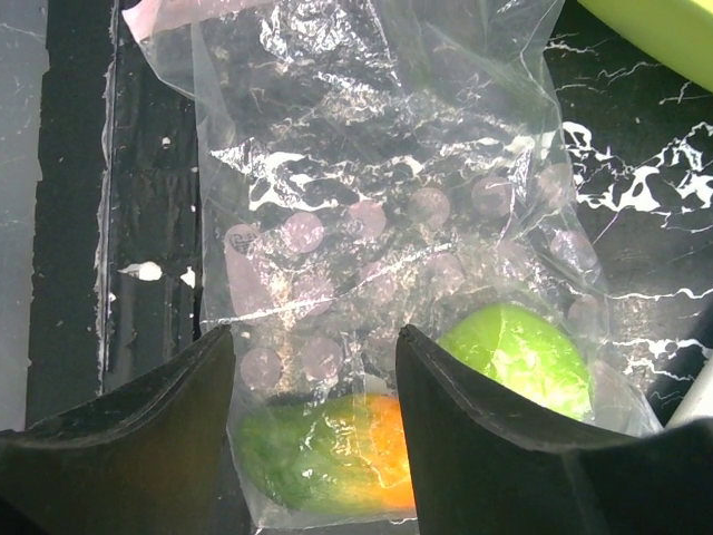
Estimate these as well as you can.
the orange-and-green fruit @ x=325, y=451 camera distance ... 24.4 cm
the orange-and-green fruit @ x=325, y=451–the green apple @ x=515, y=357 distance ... 10.4 cm
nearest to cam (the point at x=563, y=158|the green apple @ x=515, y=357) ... the green apple @ x=515, y=357
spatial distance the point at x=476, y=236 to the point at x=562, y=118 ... 9.1 cm
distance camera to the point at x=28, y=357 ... 31.2 cm
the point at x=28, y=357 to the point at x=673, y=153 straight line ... 43.5 cm
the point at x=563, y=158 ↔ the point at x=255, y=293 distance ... 21.0 cm
